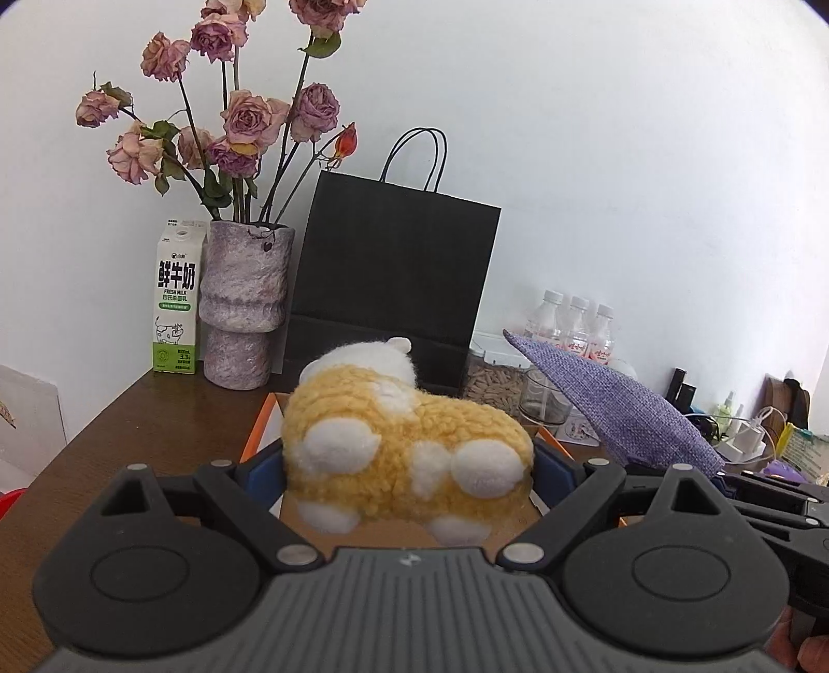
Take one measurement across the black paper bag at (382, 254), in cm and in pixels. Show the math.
Real span ≈ 25.0 cm
Edges: (305, 238), (485, 276)
Apparent span = sqrt((485 - 305)^2 + (276 - 238)^2) = 184 px
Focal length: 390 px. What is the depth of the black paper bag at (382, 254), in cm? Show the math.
Distance from the camera = focal length * real span / apparent span = 390 * 25.0 / 184 = 53.0 cm
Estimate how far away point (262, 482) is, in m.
0.107
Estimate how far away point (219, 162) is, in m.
0.361
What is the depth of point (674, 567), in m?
0.046
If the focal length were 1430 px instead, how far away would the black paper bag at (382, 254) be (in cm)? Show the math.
Distance from the camera = focal length * real span / apparent span = 1430 * 25.0 / 184 = 194.3 cm
